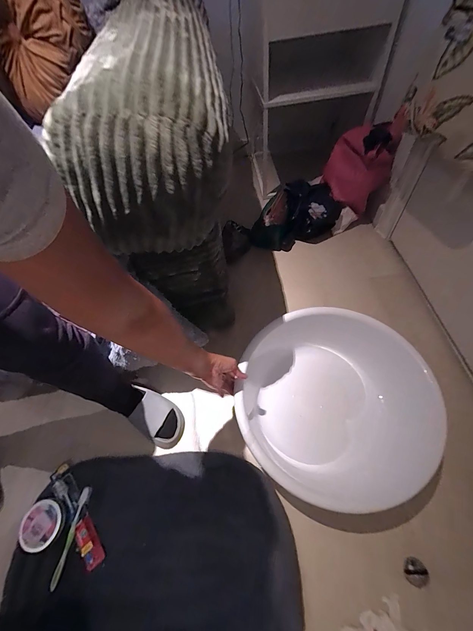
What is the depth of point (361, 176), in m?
0.971
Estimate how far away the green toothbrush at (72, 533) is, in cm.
60.7
